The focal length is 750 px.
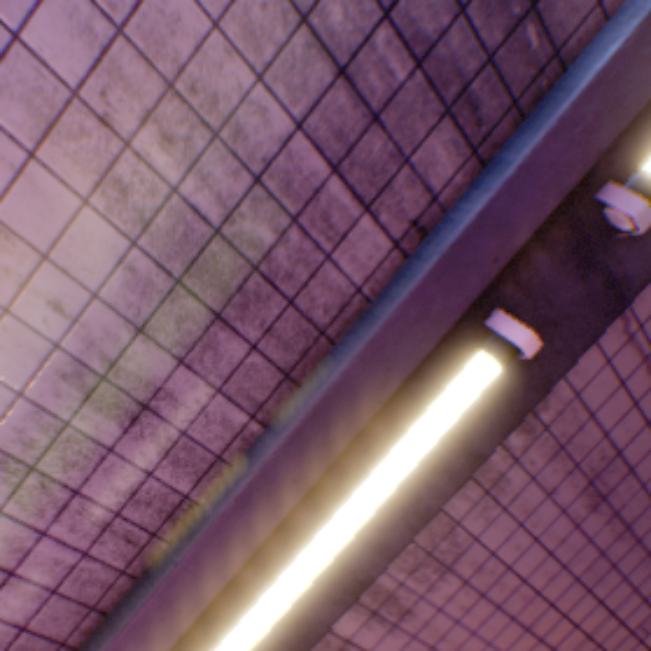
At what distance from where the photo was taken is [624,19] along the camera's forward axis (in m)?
2.10

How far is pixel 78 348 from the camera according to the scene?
5.35 ft

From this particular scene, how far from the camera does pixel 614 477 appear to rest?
294 centimetres

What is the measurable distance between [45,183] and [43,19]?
275 mm

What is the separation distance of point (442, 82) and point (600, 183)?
62cm

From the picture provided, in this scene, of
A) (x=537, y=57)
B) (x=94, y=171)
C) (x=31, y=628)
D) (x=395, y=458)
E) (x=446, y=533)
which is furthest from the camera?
(x=446, y=533)

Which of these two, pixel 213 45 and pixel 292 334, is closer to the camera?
pixel 213 45

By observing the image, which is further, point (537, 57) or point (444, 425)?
point (444, 425)

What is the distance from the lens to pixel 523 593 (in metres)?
2.95

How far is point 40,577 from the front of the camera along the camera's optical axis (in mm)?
1760

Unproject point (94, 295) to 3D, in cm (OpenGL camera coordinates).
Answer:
(-51, 6, -161)

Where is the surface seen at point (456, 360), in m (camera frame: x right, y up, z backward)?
(0.35, -0.12, -2.25)

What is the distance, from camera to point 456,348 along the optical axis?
2237 millimetres

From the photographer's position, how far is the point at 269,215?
179 centimetres

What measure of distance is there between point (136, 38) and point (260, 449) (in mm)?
985

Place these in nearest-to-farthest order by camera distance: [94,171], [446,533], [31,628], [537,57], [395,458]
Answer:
[94,171] → [31,628] → [537,57] → [395,458] → [446,533]

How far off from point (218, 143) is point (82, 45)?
0.33 meters

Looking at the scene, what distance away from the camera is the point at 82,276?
159 centimetres

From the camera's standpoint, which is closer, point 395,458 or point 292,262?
point 292,262

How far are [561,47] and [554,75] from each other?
0.06 m

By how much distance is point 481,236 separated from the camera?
2032 millimetres

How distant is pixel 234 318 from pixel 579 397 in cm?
134

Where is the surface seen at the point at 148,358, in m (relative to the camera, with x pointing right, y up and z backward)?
(-0.42, -0.08, -1.73)
